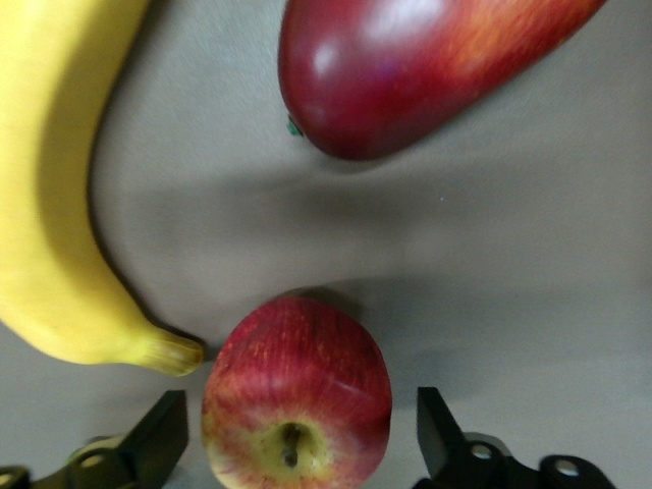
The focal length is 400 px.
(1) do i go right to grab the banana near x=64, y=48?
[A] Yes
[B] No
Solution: [B] No
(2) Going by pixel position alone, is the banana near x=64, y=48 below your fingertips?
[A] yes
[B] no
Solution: [B] no
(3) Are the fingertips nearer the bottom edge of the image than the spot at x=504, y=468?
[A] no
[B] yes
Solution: [A] no
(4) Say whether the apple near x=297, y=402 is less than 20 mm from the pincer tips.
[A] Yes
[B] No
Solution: [B] No
